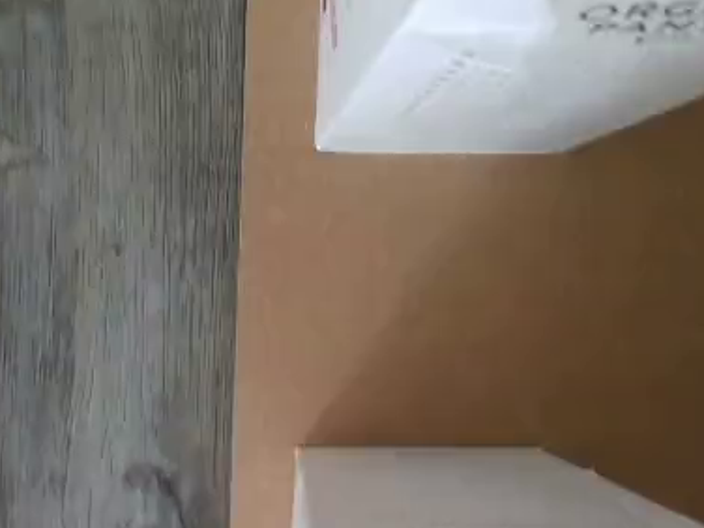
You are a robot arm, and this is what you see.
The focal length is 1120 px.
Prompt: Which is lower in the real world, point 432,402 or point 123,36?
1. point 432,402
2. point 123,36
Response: 2.

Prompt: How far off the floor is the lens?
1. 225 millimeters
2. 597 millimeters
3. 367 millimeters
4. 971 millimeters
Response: 3.

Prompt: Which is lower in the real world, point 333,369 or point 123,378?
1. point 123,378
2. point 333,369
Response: 1.

